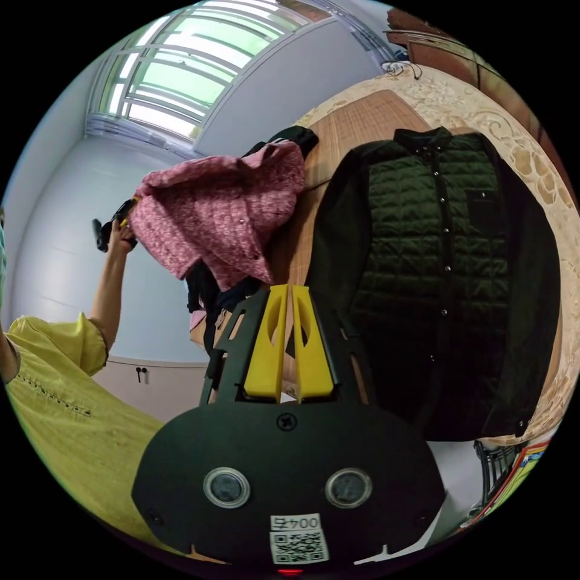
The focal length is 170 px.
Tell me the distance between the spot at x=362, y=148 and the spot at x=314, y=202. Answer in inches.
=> 9.7 in.
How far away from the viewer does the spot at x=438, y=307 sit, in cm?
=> 24.7 cm.
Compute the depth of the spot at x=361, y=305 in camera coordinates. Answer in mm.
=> 371 mm.
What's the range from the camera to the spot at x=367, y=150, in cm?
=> 35.7 cm.
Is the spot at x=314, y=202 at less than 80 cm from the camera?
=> Yes.
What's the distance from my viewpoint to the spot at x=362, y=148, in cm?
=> 35.7 cm.
